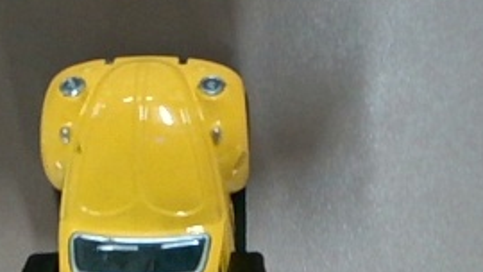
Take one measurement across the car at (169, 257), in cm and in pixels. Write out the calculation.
Physical span ≈ 3.3 cm
Opposite edges: (59, 257), (229, 257)
Span in pixels = 229 − 59 = 170 px
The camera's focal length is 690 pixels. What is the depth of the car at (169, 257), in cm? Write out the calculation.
Distance from the camera = focal length × physical span ÷ span in pixels = 690 × 3.3 ÷ 170 = 13.4 cm
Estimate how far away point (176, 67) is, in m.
0.144
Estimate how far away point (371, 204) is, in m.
0.175
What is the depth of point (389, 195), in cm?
17.5
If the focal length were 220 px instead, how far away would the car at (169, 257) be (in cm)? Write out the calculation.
Distance from the camera = focal length × physical span ÷ span in pixels = 220 × 3.3 ÷ 170 = 4.3 cm
